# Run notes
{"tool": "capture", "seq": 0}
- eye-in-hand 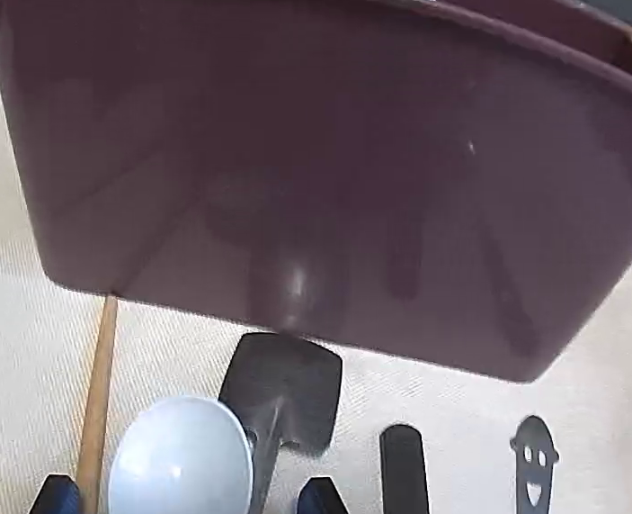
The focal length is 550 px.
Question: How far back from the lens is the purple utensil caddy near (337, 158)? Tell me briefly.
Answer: Approximately 12.5 cm.

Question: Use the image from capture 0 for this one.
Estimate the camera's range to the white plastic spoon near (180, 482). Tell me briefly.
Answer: Estimated at 11.8 cm.

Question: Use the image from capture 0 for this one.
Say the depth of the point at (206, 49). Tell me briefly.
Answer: Maybe 10.9 cm.

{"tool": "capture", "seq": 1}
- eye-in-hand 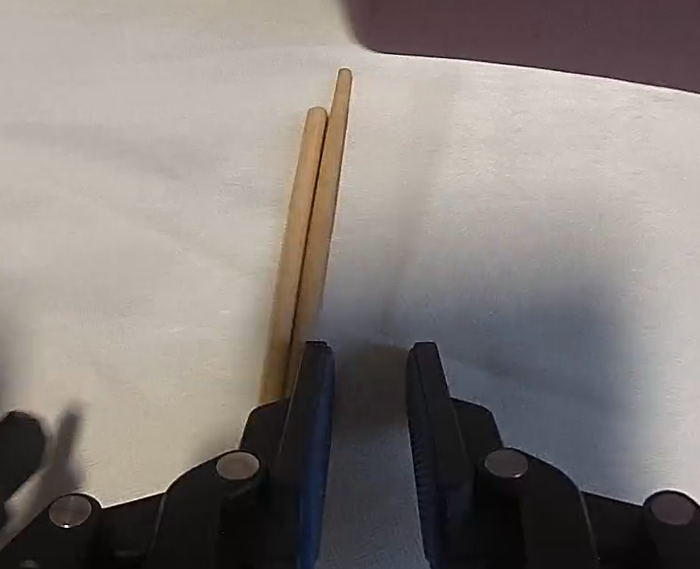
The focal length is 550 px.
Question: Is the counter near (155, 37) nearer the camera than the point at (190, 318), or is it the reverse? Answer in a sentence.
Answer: The point at (190, 318) is closest.

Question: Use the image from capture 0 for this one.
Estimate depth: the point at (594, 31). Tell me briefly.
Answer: About 16.2 cm.

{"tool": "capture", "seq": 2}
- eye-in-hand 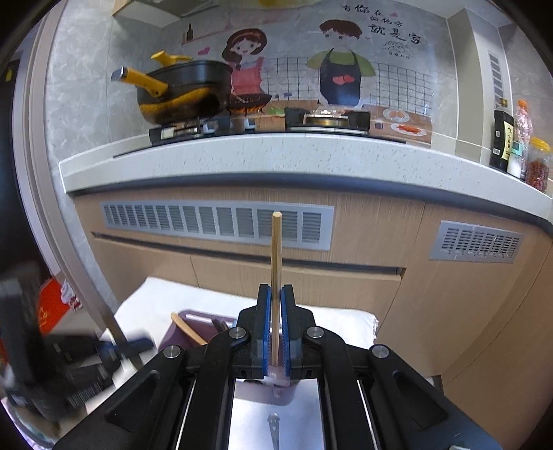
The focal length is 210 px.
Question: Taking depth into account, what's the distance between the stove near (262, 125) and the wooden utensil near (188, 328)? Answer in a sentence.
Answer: My estimate is 76.2 cm.

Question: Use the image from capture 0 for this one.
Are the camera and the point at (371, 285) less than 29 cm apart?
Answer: Yes.

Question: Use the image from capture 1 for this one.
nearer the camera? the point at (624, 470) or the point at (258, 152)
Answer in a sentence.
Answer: The point at (624, 470) is closer to the camera.

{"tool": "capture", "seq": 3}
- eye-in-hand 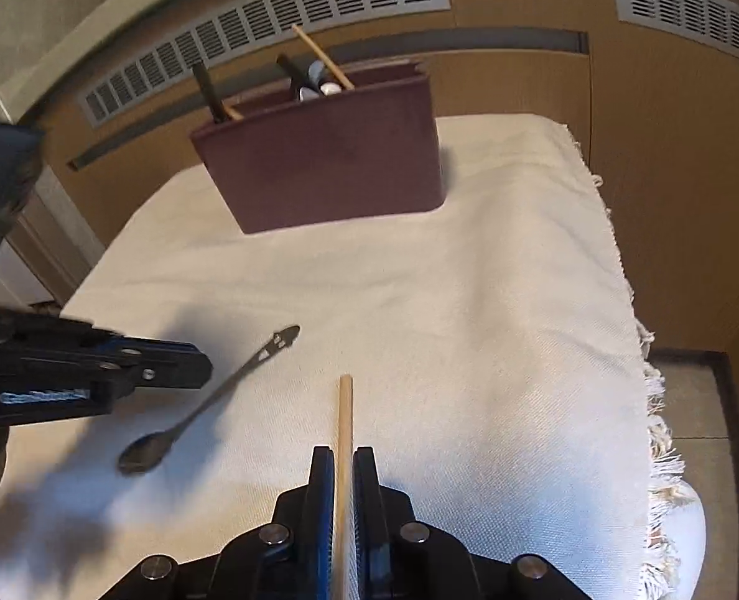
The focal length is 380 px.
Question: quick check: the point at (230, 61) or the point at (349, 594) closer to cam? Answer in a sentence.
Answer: The point at (349, 594) is the nearer one.

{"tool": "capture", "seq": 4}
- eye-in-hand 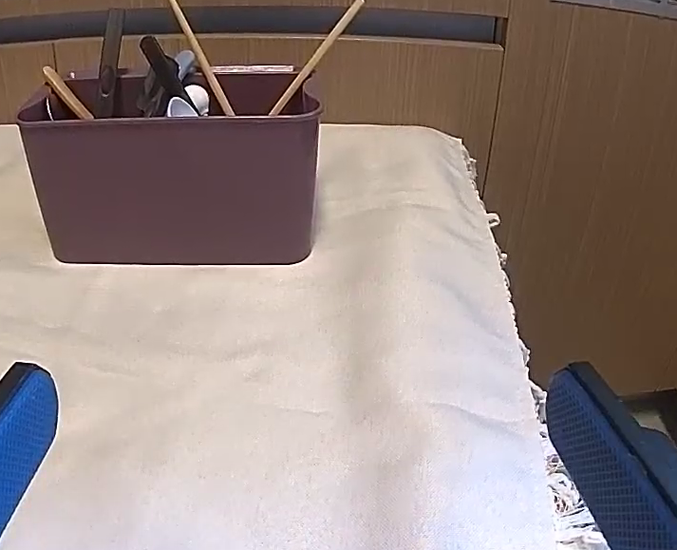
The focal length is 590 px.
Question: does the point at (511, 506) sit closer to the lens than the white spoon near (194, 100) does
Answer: Yes.

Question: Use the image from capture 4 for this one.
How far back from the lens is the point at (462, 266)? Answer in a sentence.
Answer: Its depth is about 37.2 cm.

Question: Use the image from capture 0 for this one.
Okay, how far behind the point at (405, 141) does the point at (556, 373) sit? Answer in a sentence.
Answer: It's 5.9 cm farther away.

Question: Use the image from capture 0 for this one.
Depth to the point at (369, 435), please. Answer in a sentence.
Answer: It's about 14.7 cm away.

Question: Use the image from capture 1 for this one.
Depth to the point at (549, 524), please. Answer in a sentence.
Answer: The depth is 6.5 cm.

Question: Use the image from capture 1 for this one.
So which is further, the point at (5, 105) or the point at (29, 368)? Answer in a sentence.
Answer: The farther one is the point at (5, 105).

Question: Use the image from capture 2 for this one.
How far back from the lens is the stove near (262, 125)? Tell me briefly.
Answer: Estimated at 76.8 cm.

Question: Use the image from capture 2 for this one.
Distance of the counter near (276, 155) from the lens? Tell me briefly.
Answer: Close to 27.3 cm.

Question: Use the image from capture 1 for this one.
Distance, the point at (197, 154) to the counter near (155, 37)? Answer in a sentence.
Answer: They're about 6.4 cm apart.

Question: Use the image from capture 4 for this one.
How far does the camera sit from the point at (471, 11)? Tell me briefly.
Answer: Roughly 48.5 cm.

